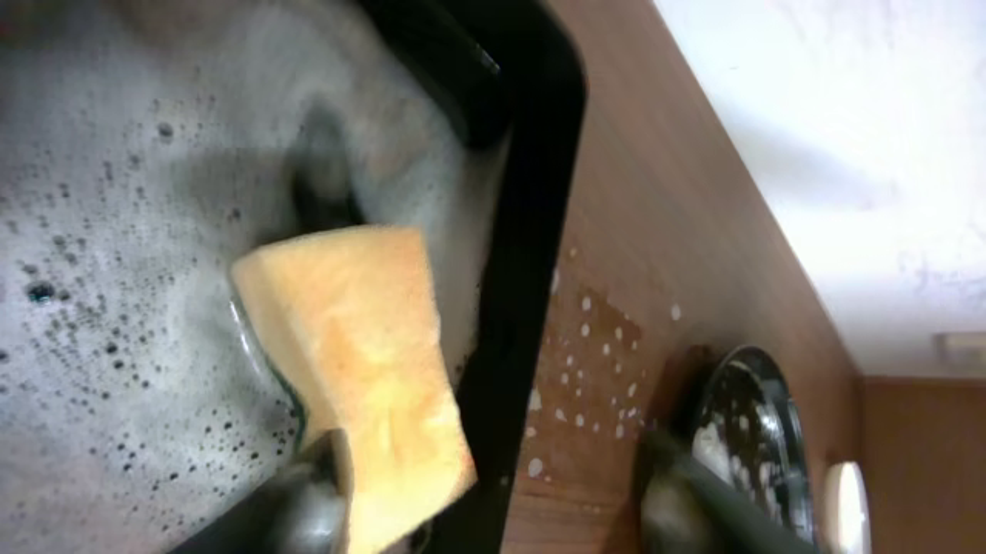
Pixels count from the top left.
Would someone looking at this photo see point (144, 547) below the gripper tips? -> Yes.
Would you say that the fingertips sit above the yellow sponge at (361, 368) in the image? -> No.
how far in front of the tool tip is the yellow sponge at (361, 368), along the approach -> Around 47 mm to go.
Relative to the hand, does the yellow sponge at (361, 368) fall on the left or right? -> The answer is left.
